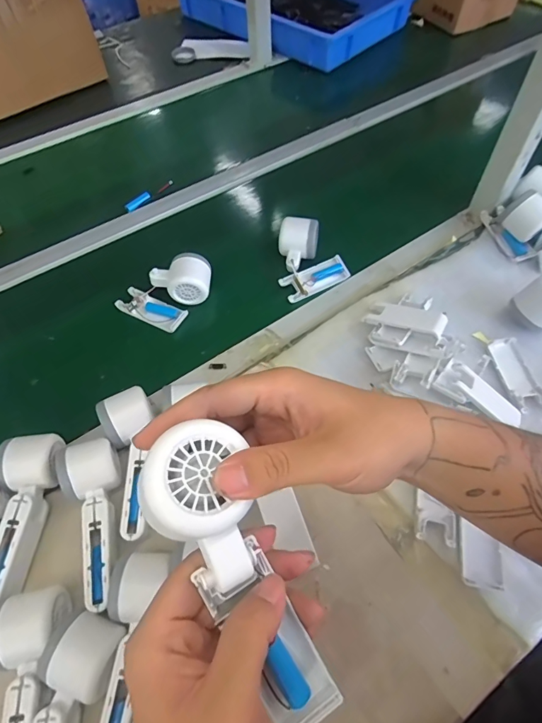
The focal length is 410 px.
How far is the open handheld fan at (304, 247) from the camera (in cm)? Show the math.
Opposite edges: (285, 217), (327, 289)
Physical size ≈ 12.6 cm
Apparent size = √((327 − 285)² + (289 − 217)²) = 83 px
Depth = focal length × physical size ÷ apparent size = 410 × 12.6 ÷ 83 = 62.2 cm
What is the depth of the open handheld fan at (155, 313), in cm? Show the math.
Opposite edges: (140, 320), (204, 257)
Physical size ≈ 12.9 cm
Apparent size = √((204 − 140)² + (320 − 257)²) = 90 px
Depth = focal length × physical size ÷ apparent size = 410 × 12.9 ÷ 90 = 58.8 cm
